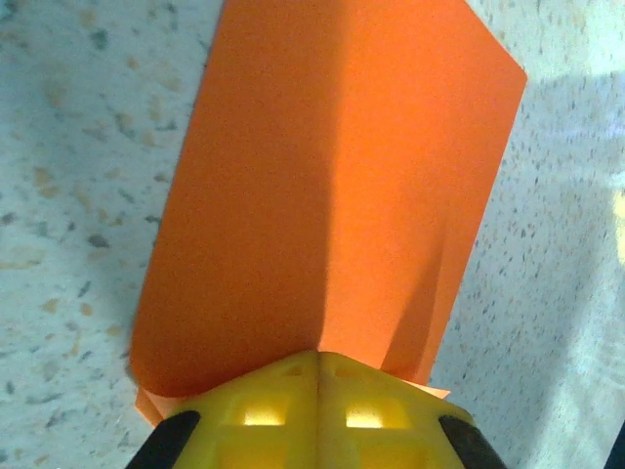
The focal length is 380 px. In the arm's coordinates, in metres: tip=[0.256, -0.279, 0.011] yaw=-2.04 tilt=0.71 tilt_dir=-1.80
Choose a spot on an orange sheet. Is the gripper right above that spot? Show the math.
Orange sheet: pixel (350, 127)
Where the gripper would land: (313, 370)
Offset right in the picture ≈ 0.010 m
Offset up in the picture ≈ 0.058 m
Picture right, in the arm's axes = (cos(yaw), sin(yaw)) = (cos(-2.04), sin(-2.04)) = (-0.452, -0.892)
Picture up, in the arm's axes = (-sin(yaw), cos(yaw)) = (0.892, -0.452)
Move = offset right * picture right + offset up * picture up = 0.010 * (-0.452, -0.892) + 0.058 * (0.892, -0.452) = (0.047, -0.035) m
New position = tip + move = (0.256, -0.279) + (0.047, -0.035) = (0.303, -0.314) m
Distance to move = sqrt(0.047^2 + (-0.035)^2) = 0.059 m
Lined up (within 0.02 m)? 0.059 >= 0.02, so no
